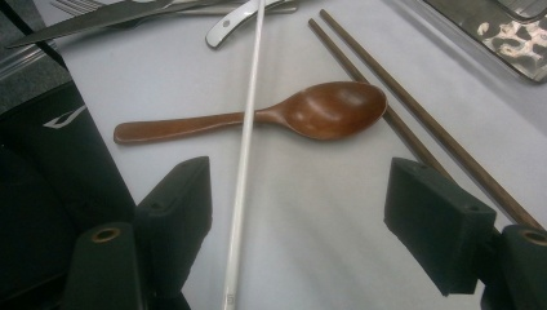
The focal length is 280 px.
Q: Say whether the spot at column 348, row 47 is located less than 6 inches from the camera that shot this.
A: No.
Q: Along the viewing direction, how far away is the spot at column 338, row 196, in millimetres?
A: ~176 millimetres.
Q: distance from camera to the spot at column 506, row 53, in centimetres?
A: ~19.4 centimetres.
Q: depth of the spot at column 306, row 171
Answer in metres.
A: ~0.183 metres.
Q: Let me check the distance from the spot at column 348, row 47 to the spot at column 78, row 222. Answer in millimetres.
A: ~258 millimetres.
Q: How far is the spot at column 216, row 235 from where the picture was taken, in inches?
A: ~6.8 inches.
